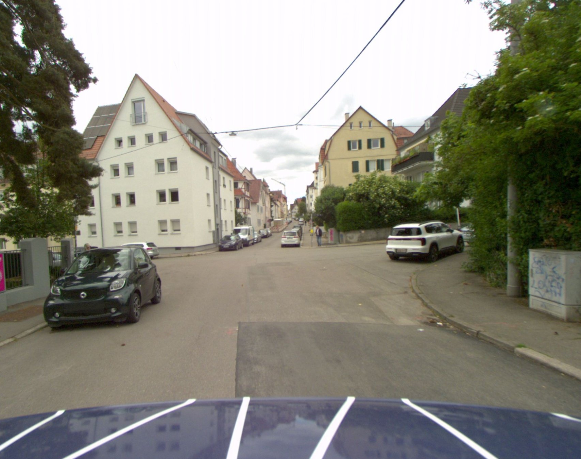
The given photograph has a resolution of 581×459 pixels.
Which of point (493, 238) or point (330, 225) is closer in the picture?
point (493, 238)

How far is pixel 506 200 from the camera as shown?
7709mm

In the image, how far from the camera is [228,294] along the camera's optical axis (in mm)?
8865

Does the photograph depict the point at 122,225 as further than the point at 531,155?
Yes

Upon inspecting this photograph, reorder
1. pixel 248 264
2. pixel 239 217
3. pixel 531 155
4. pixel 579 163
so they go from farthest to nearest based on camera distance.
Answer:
pixel 239 217, pixel 248 264, pixel 531 155, pixel 579 163

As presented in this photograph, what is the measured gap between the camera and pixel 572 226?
19.5ft

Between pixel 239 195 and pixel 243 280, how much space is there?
40.8 m

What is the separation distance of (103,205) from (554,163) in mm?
32046

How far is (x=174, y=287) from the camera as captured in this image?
35.2ft

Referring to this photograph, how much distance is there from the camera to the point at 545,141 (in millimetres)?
4958

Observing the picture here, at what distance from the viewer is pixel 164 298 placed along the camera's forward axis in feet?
28.8

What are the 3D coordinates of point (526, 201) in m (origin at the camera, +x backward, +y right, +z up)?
(-6.78, 4.48, 0.52)

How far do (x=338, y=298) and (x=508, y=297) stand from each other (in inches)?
138

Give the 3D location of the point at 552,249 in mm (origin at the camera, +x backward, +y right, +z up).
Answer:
(-6338, 4629, -380)

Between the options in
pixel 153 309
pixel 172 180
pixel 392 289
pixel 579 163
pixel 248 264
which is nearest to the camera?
pixel 579 163

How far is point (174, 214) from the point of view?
89.8ft

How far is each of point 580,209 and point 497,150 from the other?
1.60 m

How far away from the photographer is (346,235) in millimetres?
27799

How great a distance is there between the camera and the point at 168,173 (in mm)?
27399

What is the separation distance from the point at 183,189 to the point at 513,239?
2527 centimetres

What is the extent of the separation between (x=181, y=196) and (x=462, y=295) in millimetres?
24227

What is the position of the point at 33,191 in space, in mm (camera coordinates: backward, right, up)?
(-12462, -11601, 1717)

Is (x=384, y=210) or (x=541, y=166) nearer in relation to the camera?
(x=541, y=166)
